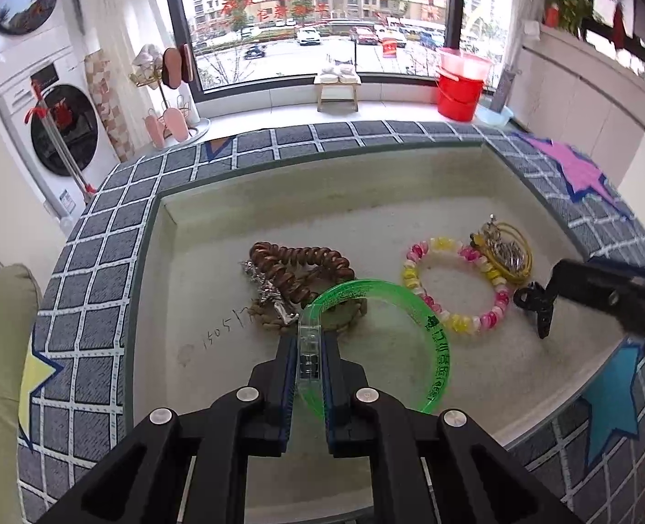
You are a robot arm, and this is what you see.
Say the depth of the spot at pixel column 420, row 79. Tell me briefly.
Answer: About 153.6 centimetres from the camera.
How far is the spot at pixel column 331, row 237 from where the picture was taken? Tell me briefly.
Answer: Roughly 18.8 centimetres from the viewpoint.
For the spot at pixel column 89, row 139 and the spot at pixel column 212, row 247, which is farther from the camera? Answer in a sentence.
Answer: It's the spot at pixel column 89, row 139.
